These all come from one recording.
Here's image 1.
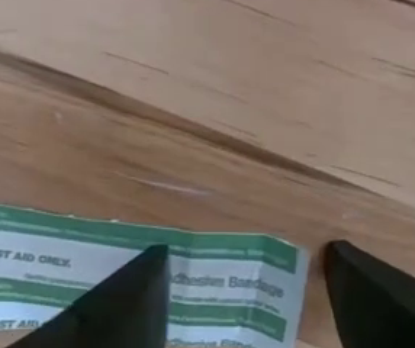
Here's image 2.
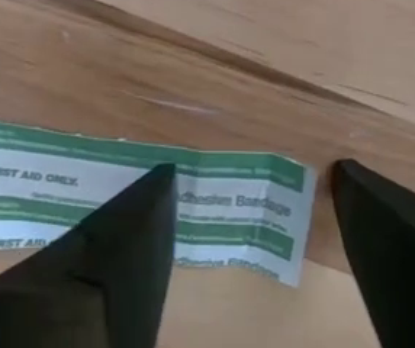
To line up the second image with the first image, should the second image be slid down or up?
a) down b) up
a)
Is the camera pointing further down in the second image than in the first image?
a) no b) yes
b)
